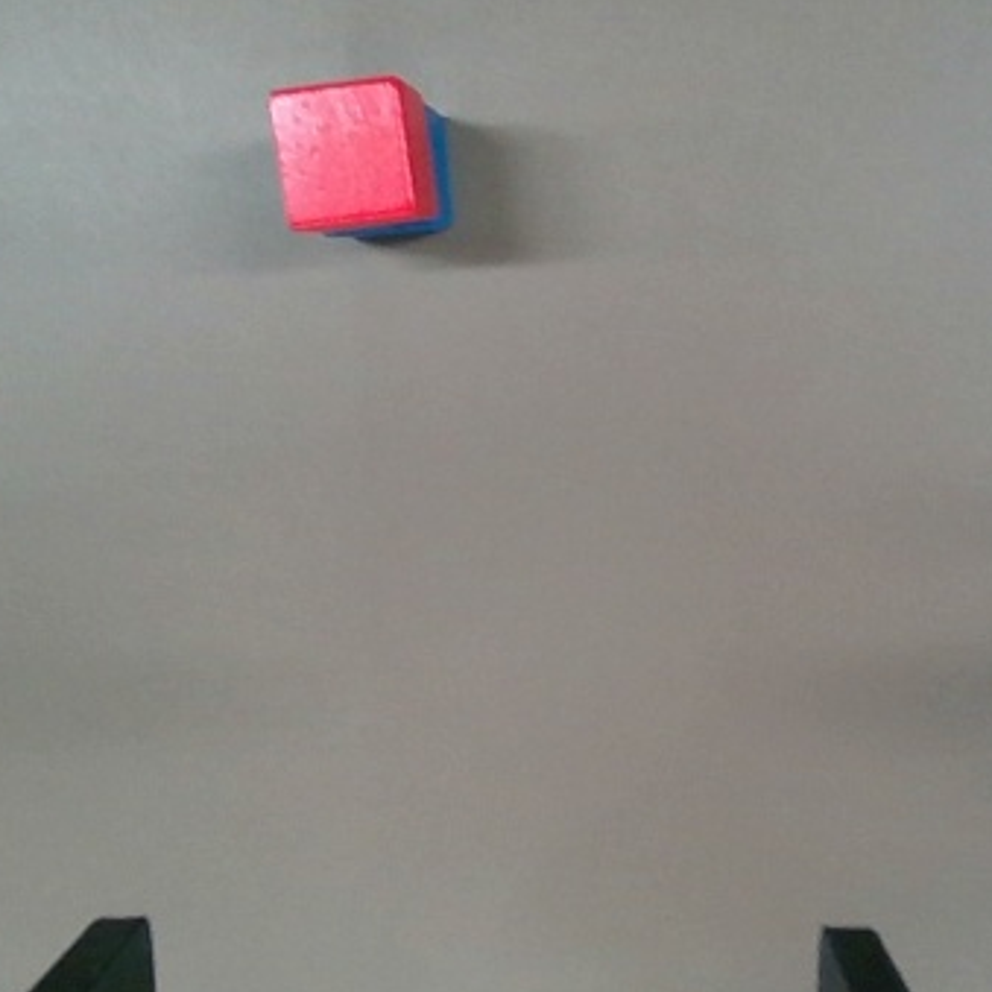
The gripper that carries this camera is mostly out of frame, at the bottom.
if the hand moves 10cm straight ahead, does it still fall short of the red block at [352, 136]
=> Yes.
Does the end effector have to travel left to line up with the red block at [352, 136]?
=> Yes.
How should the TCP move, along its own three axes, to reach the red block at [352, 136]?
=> 6.7cm to the left, 17.9cm up, 27.4cm forward.
